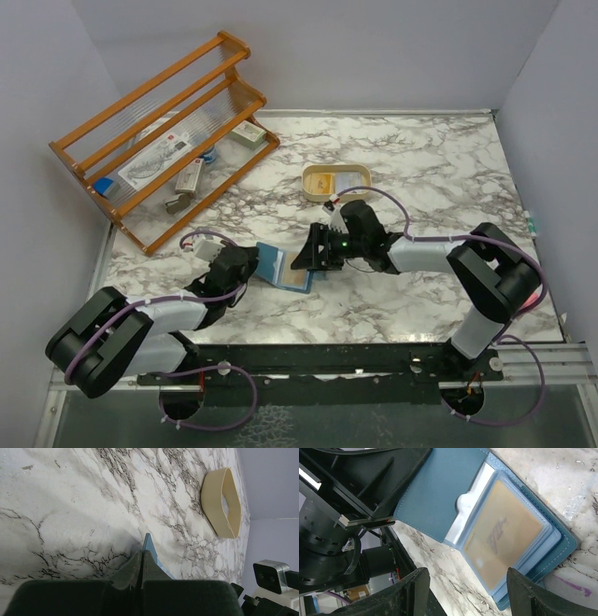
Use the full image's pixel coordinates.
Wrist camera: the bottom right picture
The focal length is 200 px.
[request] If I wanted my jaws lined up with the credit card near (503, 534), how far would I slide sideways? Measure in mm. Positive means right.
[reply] +30
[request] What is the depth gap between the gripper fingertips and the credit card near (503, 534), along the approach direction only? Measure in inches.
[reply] 1.4
